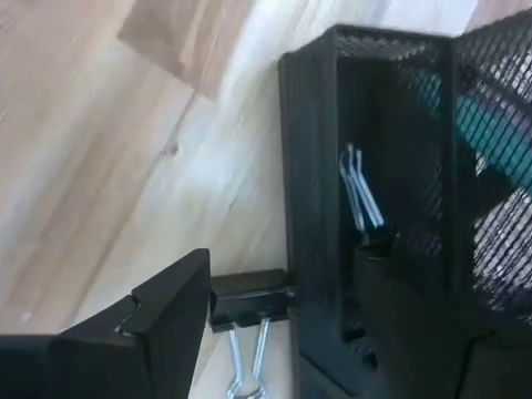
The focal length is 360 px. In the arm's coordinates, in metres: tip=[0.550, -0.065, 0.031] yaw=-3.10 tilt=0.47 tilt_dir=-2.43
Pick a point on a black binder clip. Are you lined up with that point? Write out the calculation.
Black binder clip: pixel (251, 302)
Where the gripper would land: (239, 241)
Offset right in the picture ≈ 0.002 m
Offset up in the picture ≈ -0.022 m
Picture right, in the arm's axes = (cos(yaw), sin(yaw)) = (cos(-3.10), sin(-3.10)) = (-0.999, -0.042)
Picture up, in the arm's axes = (-sin(yaw), cos(yaw)) = (0.042, -0.999)
Move = offset right × picture right + offset up × picture up = 0.002 × (-0.999, -0.042) + (-0.022) × (0.042, -0.999) = (-0.003, 0.022) m
New position = tip + move = (0.550, -0.065) + (-0.003, 0.022) = (0.547, -0.043) m
Distance to move = √((-0.003)² + 0.022²) = 0.022 m
Lined up (within 0.02 m)? 0.022 ≥ 0.02, so no
